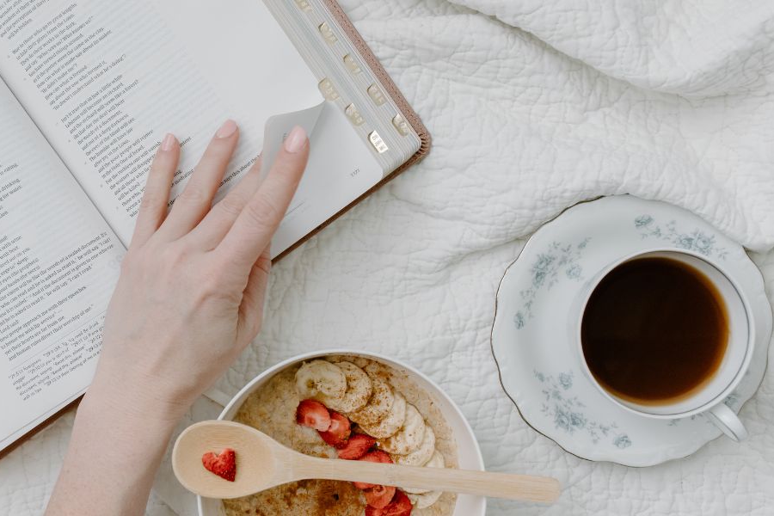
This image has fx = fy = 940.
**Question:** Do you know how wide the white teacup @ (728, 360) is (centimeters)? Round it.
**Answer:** 9

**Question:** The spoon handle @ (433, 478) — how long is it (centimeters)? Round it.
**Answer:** 14

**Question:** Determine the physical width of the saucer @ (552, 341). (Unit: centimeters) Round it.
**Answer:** 15

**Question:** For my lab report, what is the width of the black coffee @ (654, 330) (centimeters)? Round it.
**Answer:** 8

